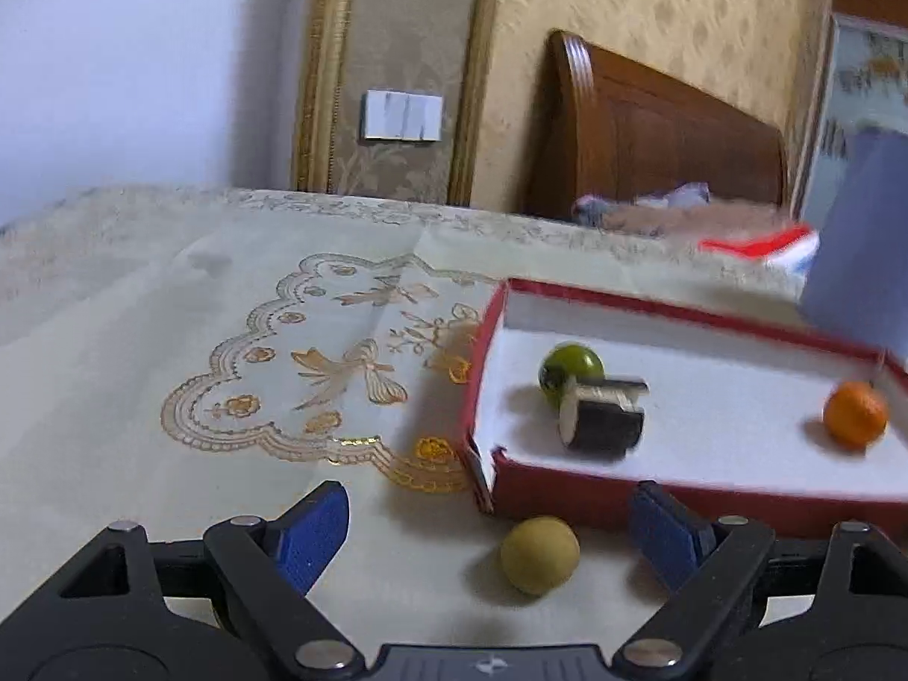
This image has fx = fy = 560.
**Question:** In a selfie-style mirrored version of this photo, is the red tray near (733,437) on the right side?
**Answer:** no

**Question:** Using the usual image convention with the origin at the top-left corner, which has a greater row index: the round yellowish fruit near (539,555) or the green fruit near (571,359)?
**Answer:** the round yellowish fruit

